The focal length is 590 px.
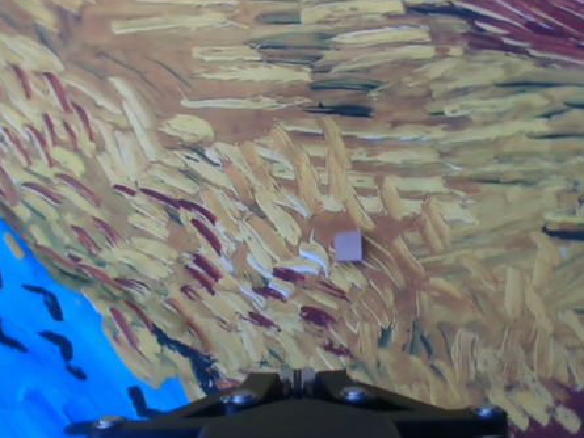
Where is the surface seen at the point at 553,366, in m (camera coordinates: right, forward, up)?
(0.194, 0.438, -0.110)

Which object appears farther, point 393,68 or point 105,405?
point 105,405

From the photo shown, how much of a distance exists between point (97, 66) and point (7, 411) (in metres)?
0.269

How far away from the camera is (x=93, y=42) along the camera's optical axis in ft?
1.424

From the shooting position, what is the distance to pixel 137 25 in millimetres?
432

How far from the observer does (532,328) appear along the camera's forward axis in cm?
43.7

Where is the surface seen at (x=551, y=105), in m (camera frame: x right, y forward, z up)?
(0.187, 0.424, 0.082)

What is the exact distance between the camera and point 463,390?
0.443 metres

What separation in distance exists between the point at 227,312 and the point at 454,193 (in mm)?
191

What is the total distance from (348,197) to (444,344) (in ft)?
0.432

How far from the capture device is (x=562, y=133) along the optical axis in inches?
16.73

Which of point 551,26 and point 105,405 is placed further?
point 105,405

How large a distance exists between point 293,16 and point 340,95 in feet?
0.214

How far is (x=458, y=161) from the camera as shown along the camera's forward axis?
0.430m

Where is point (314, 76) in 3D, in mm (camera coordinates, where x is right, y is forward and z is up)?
(16, 429, 103)

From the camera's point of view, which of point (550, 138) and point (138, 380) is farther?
point (138, 380)

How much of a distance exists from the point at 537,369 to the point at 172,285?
0.279 m

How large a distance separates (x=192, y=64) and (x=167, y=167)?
77 millimetres

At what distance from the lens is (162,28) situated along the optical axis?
43.1 cm

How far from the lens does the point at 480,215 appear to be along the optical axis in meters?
0.433

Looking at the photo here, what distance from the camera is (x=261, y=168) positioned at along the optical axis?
0.437 m
